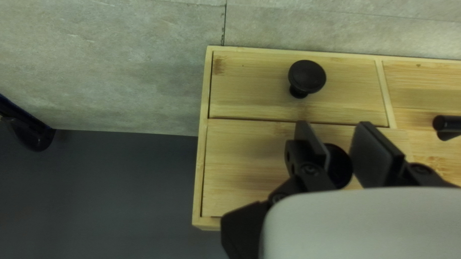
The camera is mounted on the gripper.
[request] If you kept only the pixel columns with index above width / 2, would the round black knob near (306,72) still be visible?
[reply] Yes.
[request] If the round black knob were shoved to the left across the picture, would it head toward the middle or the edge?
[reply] The middle.
